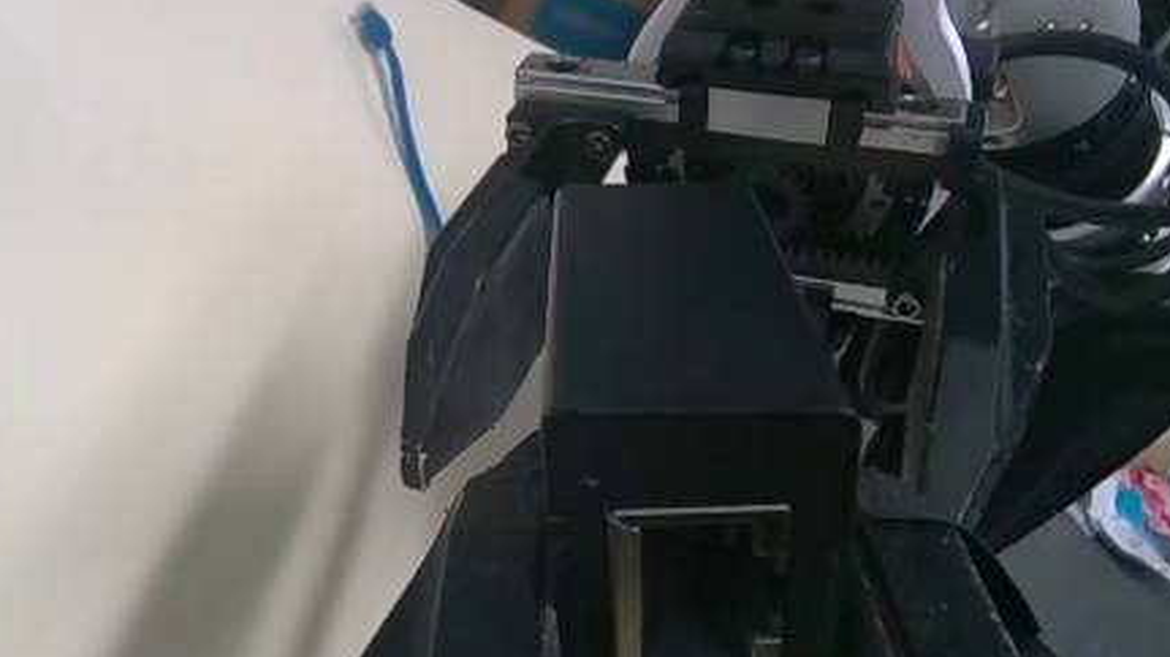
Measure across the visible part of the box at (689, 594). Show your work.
True span ≈ 2.0 cm
Opposite edges: (552, 594), (837, 594)
Span in the image = 837 - 552 = 285 px
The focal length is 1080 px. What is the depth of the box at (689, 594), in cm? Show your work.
Depth = focal length × true span / span in the image = 1080 × 2.0 / 285 = 7.6 cm
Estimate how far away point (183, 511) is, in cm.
23.3
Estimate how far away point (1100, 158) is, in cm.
27.2
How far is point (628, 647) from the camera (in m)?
0.076
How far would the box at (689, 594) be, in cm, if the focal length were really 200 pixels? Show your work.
Depth = focal length × true span / span in the image = 200 × 2.0 / 285 = 1.4 cm
